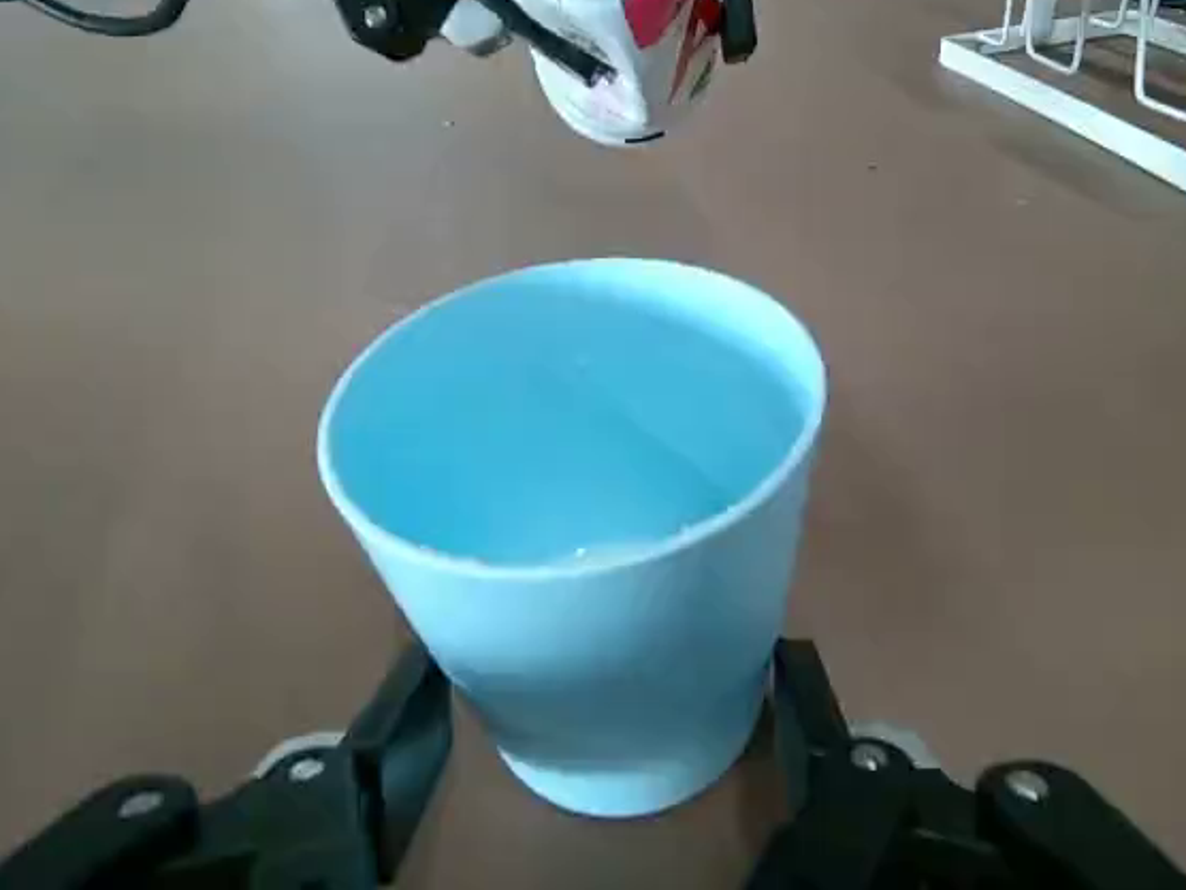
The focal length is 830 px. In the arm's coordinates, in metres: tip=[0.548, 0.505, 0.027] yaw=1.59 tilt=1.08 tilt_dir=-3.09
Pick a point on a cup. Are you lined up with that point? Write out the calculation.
Cup: at (583, 506)
Going straight down, the gripper lands at: (629, 740)
Error right in the image ~ -0.007 m
Error up in the image ~ 0.035 m
Image right, in the arm's axes = (cos(yaw), sin(yaw)) = (cos(1.59), sin(1.59)) = (-0.019, 1.000)
Image up, in the arm's axes = (-sin(yaw), cos(yaw)) = (-1.000, -0.019)
Move = error right * image right + error up * image up = -0.007 * (-0.019, 1.000) + 0.035 * (-1.000, -0.019) = (-0.035, -0.008) m
Goal = tip + move = (0.548, 0.505) + (-0.035, -0.008) = (0.513, 0.497) m
Length of the move = sqrt((-0.035)**2 + (-0.008)**2) = 0.036 m
Lined up (within 0.02 m)? 0.036 >= 0.02, so no
